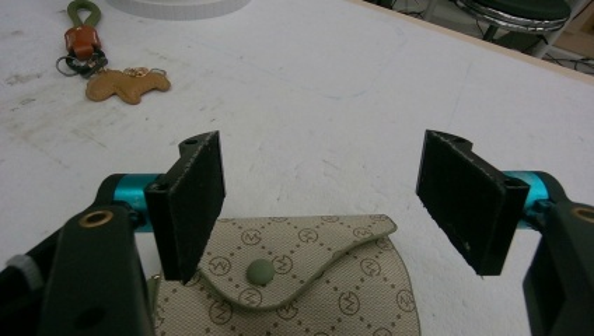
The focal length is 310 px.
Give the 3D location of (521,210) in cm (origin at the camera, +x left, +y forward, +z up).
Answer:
(-5.6, 7.5, -1.1)

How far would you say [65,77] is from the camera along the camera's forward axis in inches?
9.03

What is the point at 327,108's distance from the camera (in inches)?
9.32

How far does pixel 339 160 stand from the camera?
20.1cm

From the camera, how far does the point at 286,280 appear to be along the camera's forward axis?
11.2 centimetres

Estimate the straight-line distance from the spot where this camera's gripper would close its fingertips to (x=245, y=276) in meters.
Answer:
0.044

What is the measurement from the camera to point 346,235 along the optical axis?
0.425 feet

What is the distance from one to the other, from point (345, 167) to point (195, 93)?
0.128m

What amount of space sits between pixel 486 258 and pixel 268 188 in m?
0.121

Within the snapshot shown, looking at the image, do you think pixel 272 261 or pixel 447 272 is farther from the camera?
pixel 447 272

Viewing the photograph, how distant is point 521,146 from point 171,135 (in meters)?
0.257

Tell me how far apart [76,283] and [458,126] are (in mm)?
256

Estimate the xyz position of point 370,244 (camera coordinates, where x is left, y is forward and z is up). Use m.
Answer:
(-0.032, 0.131, -0.033)

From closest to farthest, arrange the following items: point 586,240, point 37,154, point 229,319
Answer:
point 586,240 → point 229,319 → point 37,154

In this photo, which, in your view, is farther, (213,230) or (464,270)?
(464,270)

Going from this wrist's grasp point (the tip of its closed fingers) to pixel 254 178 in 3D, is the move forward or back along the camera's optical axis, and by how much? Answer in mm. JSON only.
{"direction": "forward", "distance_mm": 72}

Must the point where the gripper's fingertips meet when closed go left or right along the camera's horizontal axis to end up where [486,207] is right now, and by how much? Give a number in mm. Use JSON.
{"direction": "right", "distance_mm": 41}

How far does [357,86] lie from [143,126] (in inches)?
6.74

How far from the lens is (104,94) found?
21.7 centimetres

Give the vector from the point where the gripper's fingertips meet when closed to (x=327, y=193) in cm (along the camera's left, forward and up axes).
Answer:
(-0.9, 7.0, -0.9)

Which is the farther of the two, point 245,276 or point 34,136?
point 34,136

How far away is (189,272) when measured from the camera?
0.268 ft

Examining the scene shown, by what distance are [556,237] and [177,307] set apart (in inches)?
4.45

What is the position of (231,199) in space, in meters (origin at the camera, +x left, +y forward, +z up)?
(0.037, 0.172, -0.018)

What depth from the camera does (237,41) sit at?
0.954 ft

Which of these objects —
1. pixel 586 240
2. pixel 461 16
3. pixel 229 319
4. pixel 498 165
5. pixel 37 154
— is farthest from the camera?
pixel 461 16

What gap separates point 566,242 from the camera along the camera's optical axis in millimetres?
62
